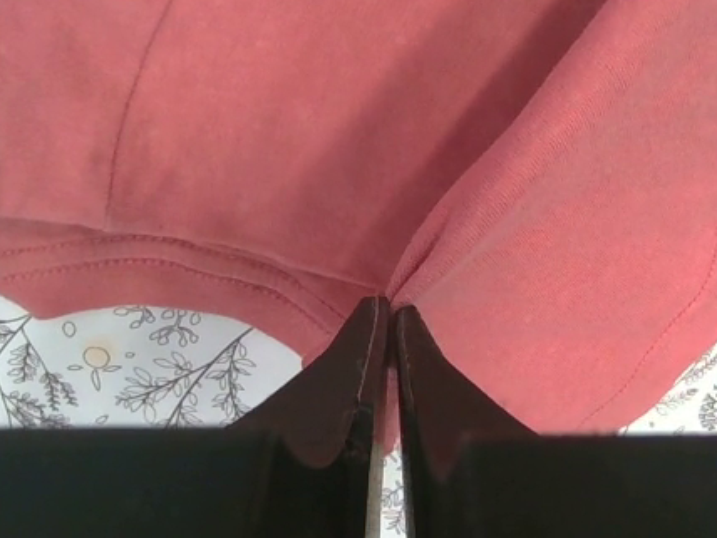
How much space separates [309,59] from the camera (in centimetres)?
18.3

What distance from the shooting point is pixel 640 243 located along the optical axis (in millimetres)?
196

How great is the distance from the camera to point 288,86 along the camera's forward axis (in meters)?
0.19

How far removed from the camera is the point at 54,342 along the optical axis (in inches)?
9.12

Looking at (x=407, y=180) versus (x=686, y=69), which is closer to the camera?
(x=686, y=69)

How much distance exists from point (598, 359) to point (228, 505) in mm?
206

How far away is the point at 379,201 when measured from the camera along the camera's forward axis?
0.20 m

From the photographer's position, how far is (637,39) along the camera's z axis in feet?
0.51

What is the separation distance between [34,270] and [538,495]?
209mm

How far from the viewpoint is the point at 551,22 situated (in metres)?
0.18

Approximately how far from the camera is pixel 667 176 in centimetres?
18.5

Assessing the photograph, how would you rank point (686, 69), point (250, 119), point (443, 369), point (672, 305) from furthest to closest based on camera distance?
point (672, 305) → point (250, 119) → point (686, 69) → point (443, 369)

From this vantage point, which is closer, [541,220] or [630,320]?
[541,220]

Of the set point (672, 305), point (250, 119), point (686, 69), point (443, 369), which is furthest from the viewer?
point (672, 305)

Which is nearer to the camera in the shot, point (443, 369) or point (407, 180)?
point (443, 369)

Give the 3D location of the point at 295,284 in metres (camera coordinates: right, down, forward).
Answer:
(-0.020, 0.005, 0.213)

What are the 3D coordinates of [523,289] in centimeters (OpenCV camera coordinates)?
(5.0, 0.6, 19.6)

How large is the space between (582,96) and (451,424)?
10.7cm

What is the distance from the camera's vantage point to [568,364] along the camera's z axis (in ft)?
0.71

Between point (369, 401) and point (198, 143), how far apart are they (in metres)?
0.12

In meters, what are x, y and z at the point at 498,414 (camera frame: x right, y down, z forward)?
(0.018, 0.018, 0.083)

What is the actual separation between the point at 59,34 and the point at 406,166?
0.10 metres

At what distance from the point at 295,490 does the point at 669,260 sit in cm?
18.8
